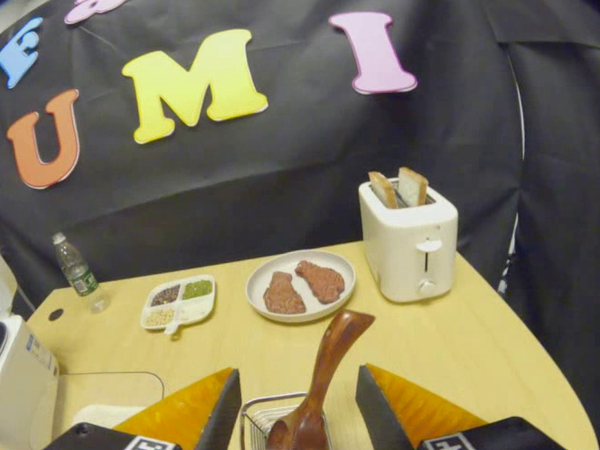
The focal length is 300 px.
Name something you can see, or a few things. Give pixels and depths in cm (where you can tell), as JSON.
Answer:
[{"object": "cooker", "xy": [0, 375]}, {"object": "wire chopstick holder", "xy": [255, 443]}, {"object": "small bottle", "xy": [76, 267], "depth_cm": 50.0}, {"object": "wooden spoon", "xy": [320, 384], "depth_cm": 19.4}, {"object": "clear container", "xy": [106, 394]}, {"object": "wooden table", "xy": [490, 361], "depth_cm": 28.3}]

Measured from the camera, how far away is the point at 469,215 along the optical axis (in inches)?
30.50

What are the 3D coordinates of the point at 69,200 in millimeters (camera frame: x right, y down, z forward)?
(-682, -112, 656)

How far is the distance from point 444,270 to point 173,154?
26.40 inches

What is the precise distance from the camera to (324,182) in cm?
72.3

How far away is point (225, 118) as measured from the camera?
66.2cm

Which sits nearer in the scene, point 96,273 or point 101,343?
point 101,343

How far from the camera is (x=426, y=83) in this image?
0.641 metres

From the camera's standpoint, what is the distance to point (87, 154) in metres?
0.633

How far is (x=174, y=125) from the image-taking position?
0.654 meters

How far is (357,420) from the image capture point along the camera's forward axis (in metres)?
0.251

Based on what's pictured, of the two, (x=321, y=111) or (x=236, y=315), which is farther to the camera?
(x=321, y=111)

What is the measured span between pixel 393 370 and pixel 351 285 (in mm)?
179

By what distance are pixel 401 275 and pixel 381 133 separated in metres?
0.453

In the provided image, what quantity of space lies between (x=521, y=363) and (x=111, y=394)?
2.033ft

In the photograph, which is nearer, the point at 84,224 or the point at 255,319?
the point at 255,319

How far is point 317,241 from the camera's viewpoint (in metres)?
0.775

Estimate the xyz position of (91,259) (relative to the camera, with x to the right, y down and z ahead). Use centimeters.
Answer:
(-64.5, 10.0, 72.1)
